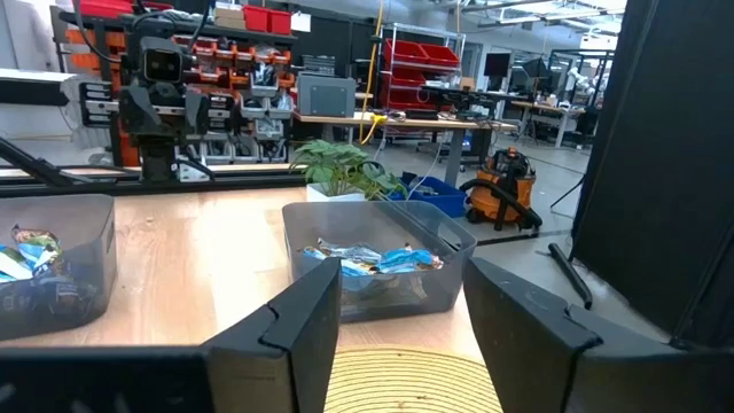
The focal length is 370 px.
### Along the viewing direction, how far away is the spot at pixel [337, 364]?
12.6 inches.

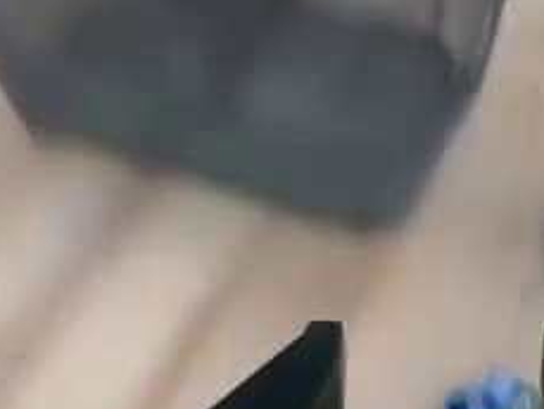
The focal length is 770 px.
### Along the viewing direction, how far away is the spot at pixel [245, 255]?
11.9 inches.

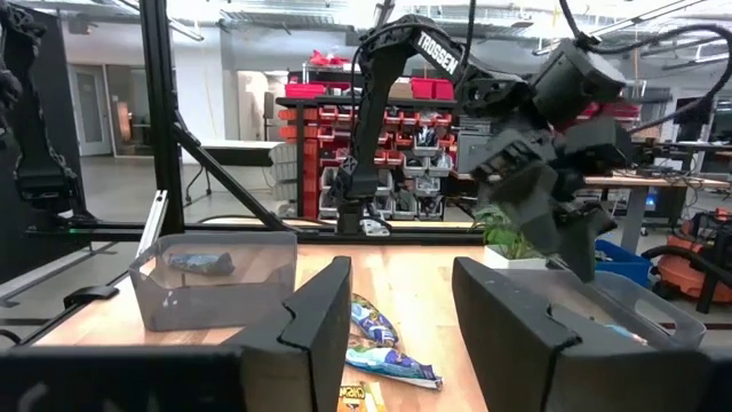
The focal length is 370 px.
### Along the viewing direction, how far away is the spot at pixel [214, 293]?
17.2 inches.

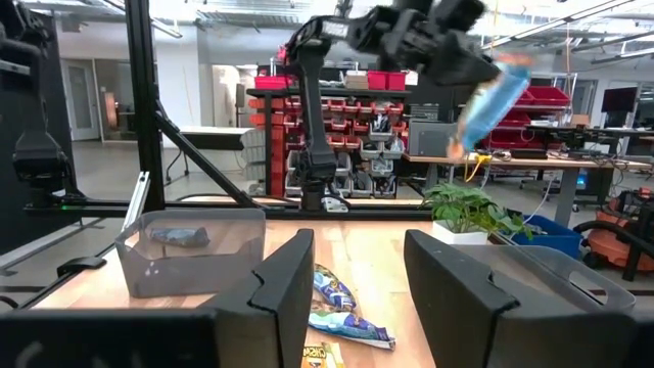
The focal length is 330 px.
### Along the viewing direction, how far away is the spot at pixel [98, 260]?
20.9 inches.

